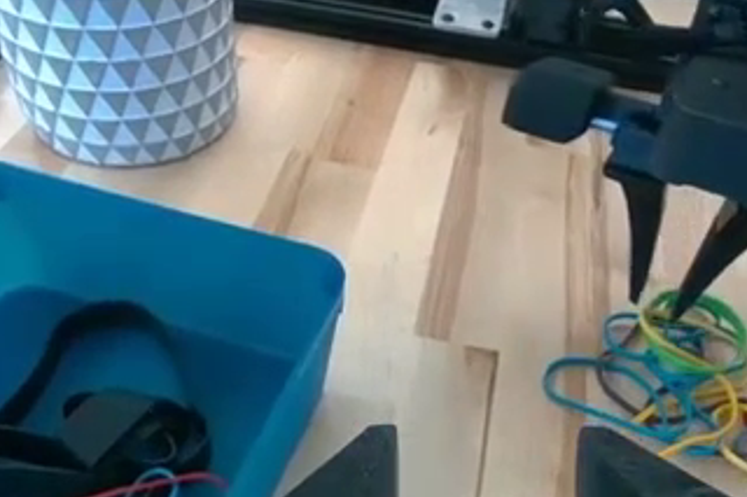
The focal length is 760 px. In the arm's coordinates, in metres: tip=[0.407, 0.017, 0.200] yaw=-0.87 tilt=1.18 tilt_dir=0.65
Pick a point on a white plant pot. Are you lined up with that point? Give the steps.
White plant pot: at (113, 19)
Spot straight below the gripper: below the image
Gap right in the image ≈ -0.158 m
Gap up in the image ≈ 0.312 m
Image right, in the arm's axes = (cos(yaw), sin(yaw)) = (cos(-0.87), sin(-0.87)) = (0.645, -0.764)
Image up, in the arm's axes = (-sin(yaw), cos(yaw)) = (0.764, 0.645)
Move = gap right × image right + gap up × image up = -0.158 × (0.645, -0.764) + 0.312 × (0.764, 0.645) = (0.136, 0.322) m
Target = tip + move = (0.407, 0.017) + (0.136, 0.322) = (0.543, 0.339) m
Length of the move = √(0.136² + 0.322²) = 0.350 m
Lined up (within 0.02 m)? 0.350 ≥ 0.02, so no
